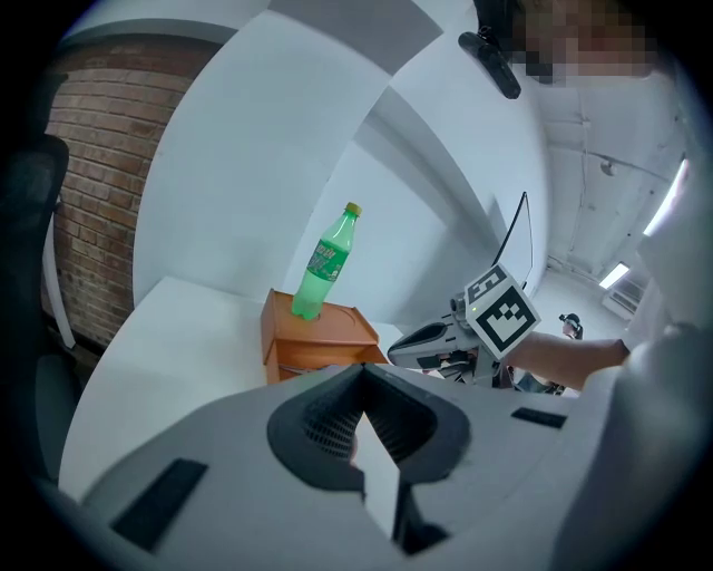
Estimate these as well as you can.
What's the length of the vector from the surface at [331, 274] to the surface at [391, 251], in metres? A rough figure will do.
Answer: The actual distance between the surface at [331, 274] and the surface at [391, 251] is close to 0.53 metres.
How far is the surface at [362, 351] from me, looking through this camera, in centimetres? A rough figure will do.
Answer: In this image, the depth of the surface at [362, 351] is roughly 38 centimetres.
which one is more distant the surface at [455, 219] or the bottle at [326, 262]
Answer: Between the surface at [455, 219] and the bottle at [326, 262], the more distant from the lens is the surface at [455, 219].
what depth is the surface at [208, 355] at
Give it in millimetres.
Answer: The surface at [208, 355] is at a depth of 204 millimetres.
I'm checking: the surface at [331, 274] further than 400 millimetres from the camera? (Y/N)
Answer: N
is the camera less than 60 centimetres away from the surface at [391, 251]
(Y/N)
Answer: N
